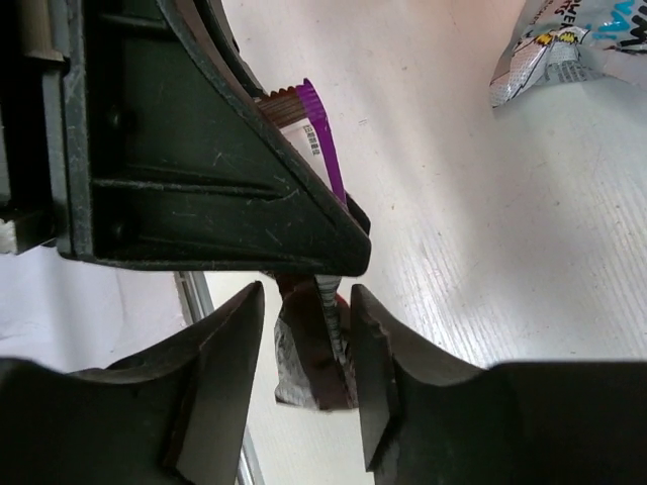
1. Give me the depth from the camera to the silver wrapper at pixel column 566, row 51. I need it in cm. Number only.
19.9
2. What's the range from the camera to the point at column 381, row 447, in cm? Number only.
7.5
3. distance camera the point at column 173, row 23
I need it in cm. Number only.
9.1
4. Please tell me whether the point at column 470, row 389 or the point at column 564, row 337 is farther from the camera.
point at column 564, row 337
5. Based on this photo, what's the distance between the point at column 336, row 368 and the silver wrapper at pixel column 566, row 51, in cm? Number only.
19.4
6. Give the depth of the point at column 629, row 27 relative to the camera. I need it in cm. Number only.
18.8
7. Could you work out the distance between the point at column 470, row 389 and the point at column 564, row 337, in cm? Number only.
22.4
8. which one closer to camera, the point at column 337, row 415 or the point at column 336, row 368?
point at column 336, row 368
